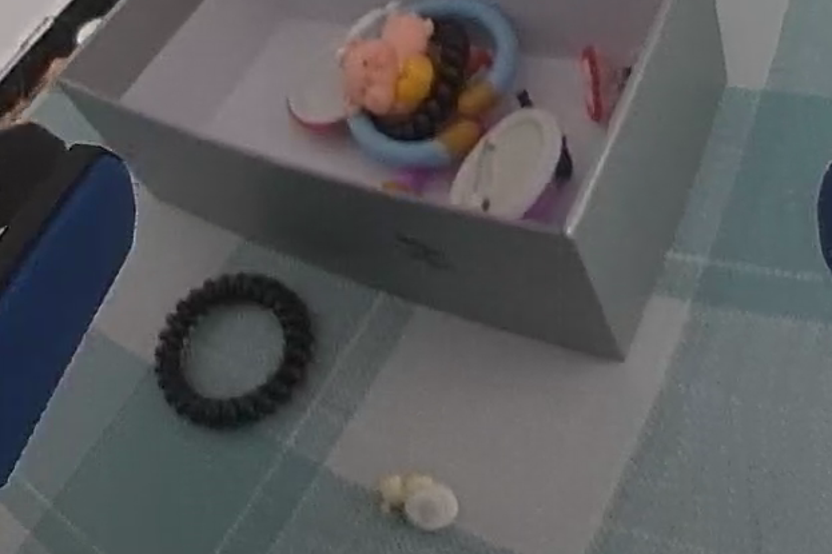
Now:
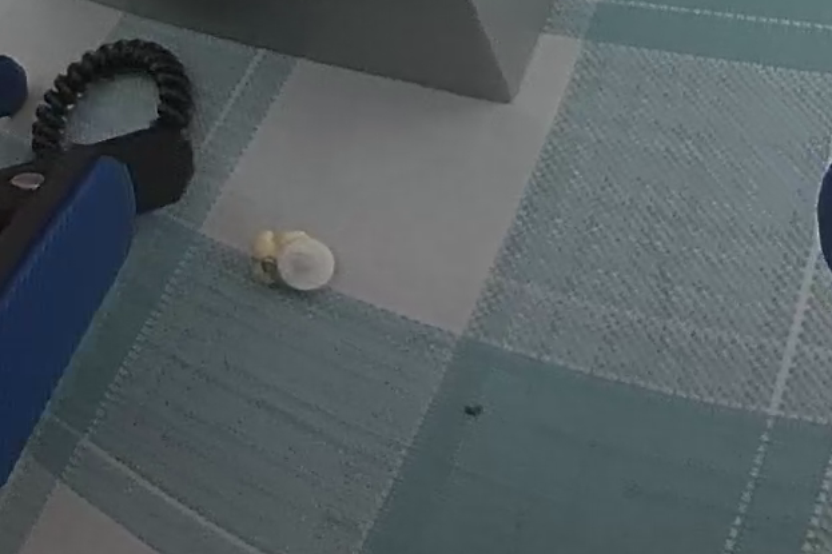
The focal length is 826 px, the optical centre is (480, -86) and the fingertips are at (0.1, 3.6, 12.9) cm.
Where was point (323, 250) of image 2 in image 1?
[447, 494]
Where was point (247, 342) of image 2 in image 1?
out of view
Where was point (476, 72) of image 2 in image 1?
[591, 337]
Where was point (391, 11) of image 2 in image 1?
[514, 283]
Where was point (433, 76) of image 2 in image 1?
[548, 334]
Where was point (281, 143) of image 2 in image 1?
[403, 387]
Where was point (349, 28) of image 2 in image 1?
[469, 289]
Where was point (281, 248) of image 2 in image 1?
[408, 494]
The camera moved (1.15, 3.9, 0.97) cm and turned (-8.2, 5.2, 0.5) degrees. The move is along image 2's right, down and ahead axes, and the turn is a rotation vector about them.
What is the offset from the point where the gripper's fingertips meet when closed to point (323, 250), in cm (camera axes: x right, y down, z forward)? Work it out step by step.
Same point in image 1: (447, 494)
Lens distortion: too large to triangulate
Depth ≈ 16.1 cm
Right of the camera ≈ -3.3 cm
Down from the camera ≈ 7.1 cm
From the fingertips = (right, down, depth) - fingertips = (-3.3, 7.1, 16.1) - (0.1, 3.6, 12.9) = (-3.4, 3.5, 3.2) cm
Is that point where the fingertips would close? no
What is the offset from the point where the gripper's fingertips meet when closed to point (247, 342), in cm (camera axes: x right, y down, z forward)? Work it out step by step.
Same point in image 1: out of view, so can't triangulate
Depth ≈ 15.3 cm
Right of the camera ≈ -4.9 cm
Down from the camera ≈ 9.1 cm
From the fingertips = (right, down, depth) - fingertips = (-4.9, 9.1, 15.3) - (0.1, 3.6, 12.9) = (-5.0, 5.5, 2.4) cm
Is that point where the fingertips would close? no
